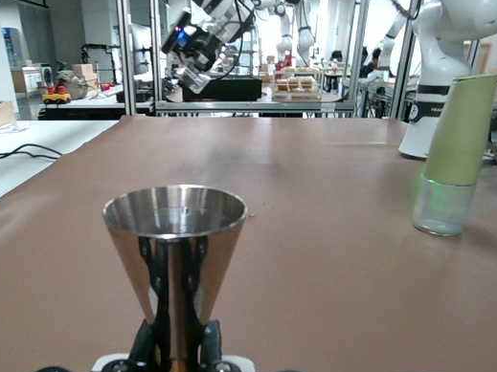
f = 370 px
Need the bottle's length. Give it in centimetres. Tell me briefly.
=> Around 23.6 centimeters long.
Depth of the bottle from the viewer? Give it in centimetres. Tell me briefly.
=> Roughly 52.5 centimeters from the viewpoint.
